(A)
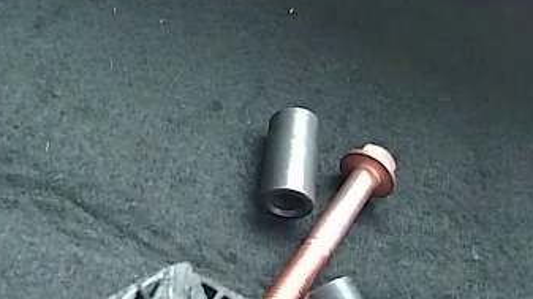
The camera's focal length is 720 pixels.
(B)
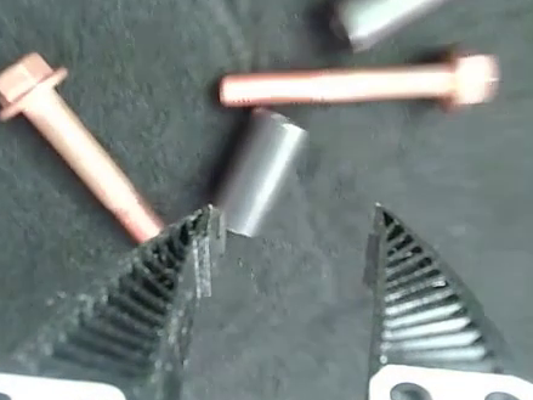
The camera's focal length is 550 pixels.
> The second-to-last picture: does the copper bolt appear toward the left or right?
right
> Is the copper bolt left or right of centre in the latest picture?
left
